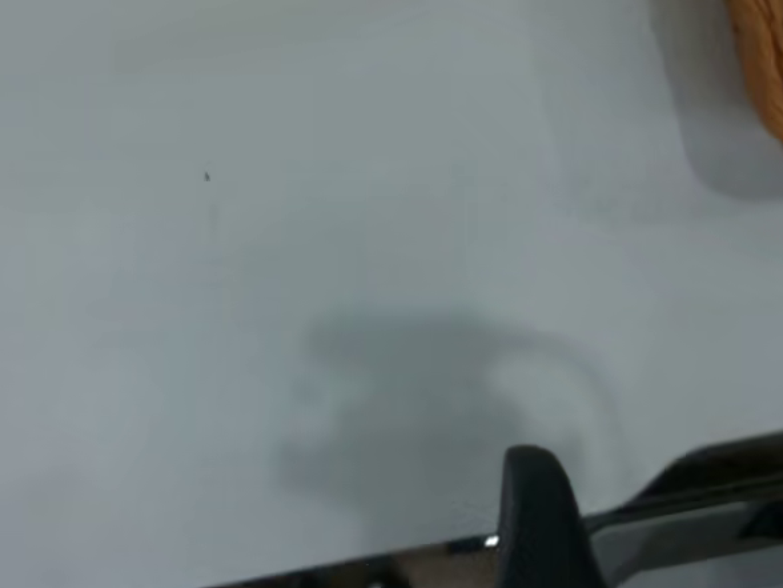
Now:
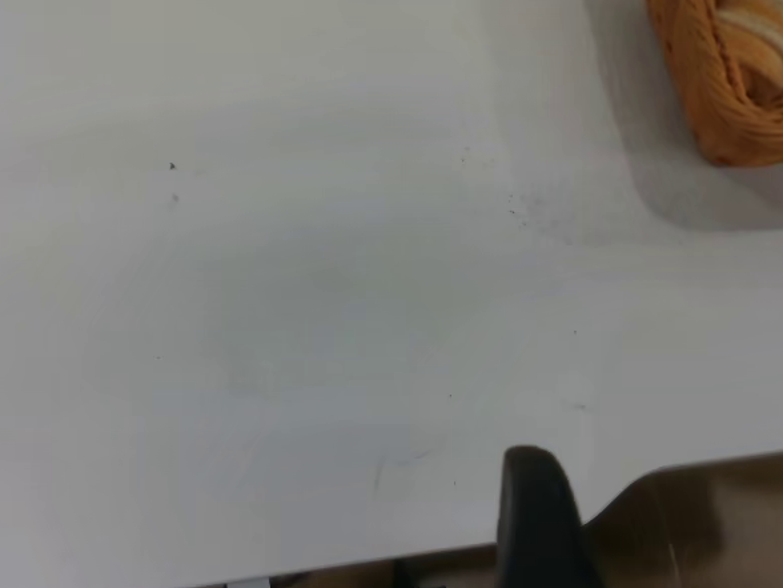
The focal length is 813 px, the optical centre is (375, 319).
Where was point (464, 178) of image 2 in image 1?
[504, 161]
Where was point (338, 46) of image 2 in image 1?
[363, 12]
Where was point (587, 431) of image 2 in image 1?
[631, 418]
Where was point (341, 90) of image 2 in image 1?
[370, 67]
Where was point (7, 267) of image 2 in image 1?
[71, 291]
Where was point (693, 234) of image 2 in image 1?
[746, 206]
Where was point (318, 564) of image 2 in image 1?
[390, 547]
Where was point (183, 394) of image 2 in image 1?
[252, 403]
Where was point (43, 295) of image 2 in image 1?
[110, 316]
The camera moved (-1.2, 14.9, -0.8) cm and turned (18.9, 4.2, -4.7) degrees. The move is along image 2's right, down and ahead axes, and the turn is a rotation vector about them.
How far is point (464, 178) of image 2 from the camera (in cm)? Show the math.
In image 1: (504, 161)
Lens distortion: small
With the camera's turn undone = (504, 161) rotated by (-18.9, -4.2, 4.7) degrees = (444, 440)
Parallax in y = 440 − 178 = 262 px
Pixels from centre = 440 − 319 = 121 px
Depth = (focal length × move down − pixels from centre × move ahead) ÷ parallax = (813 × 14.9 − 121 × (-0.8)) ÷ 262 = (12113.7 − (-96.8)) ÷ 262 = 12210.5 ÷ 262 = 46.6 cm
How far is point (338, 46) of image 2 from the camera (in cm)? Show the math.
In image 1: (363, 12)
Lens distortion: small
With the camera's turn undone = (363, 12) rotated by (-18.9, -4.2, 4.7) degrees = (319, 291)
Parallax in y = 291 − 46 = 245 px
Pixels from centre = 291 − 319 = -28 px
Depth = (focal length × move down − pixels from centre × move ahead) ÷ parallax = (813 × 14.9 − (-28) × (-0.8)) ÷ 245 = (12113.7 − 22.4) ÷ 245 = 12091.3 ÷ 245 = 49.4 cm
